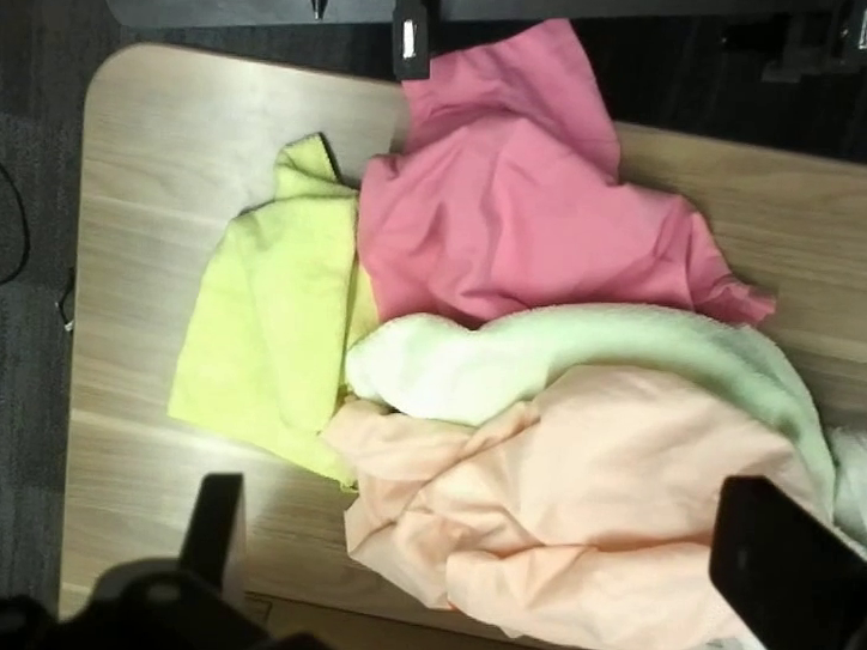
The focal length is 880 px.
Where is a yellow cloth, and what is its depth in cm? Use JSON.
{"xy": [284, 311], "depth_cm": 58.2}
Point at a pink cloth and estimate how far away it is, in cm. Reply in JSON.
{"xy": [529, 518], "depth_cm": 56.2}
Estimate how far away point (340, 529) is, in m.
0.697
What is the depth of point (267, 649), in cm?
9.6
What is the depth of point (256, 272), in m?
0.579
